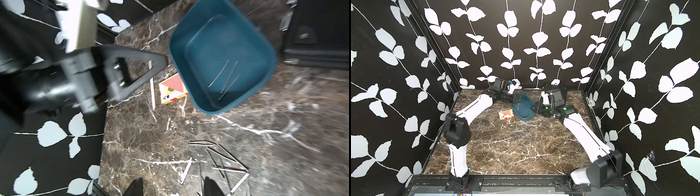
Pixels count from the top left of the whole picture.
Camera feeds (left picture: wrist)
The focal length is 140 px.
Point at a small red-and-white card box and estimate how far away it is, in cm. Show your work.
Location: (173, 92)
Edge pixels: (165, 79), (175, 100)
Apparent size = sqrt((175 - 165)^2 + (100 - 79)^2) = 23 px
True size ≈ 7.1 cm
Depth = focal length * true size / apparent size = 140 * 7.1 / 23 = 43.2 cm
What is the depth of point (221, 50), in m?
0.34
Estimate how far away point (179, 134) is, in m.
0.41
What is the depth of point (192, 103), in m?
0.39
